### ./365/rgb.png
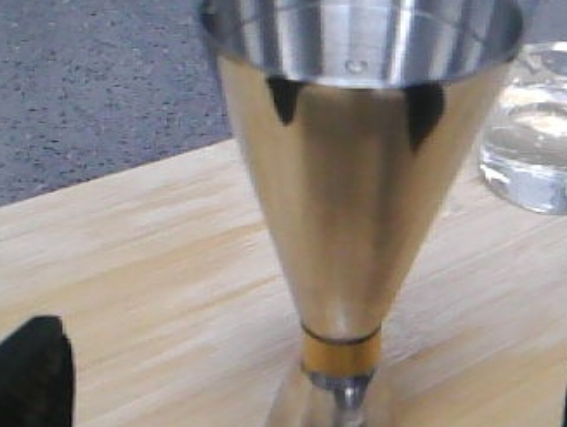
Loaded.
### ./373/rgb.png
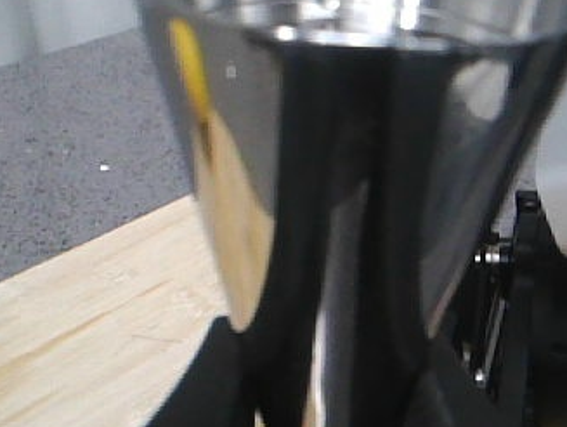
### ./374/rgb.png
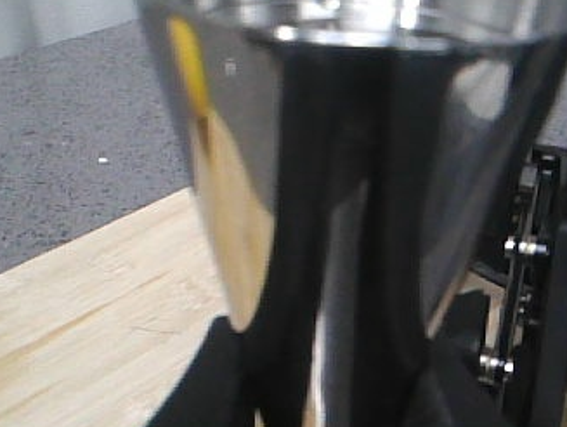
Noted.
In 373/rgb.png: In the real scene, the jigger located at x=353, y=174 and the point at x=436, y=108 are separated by 9 millimeters, point to point.
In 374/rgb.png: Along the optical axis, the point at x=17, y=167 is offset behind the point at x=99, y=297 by 119 millimeters.
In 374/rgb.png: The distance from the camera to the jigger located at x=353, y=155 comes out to 72 millimeters.
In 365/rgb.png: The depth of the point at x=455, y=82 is 104 millimeters.
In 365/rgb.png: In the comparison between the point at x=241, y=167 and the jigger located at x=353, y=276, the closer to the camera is the jigger located at x=353, y=276.
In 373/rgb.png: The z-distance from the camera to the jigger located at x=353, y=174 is 74 millimeters.
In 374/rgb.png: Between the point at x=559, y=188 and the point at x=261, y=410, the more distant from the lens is the point at x=559, y=188.
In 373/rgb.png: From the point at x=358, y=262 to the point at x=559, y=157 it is 149 millimeters.
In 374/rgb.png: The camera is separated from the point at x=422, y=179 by 75 millimeters.
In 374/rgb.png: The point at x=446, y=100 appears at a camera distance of 70 millimeters.
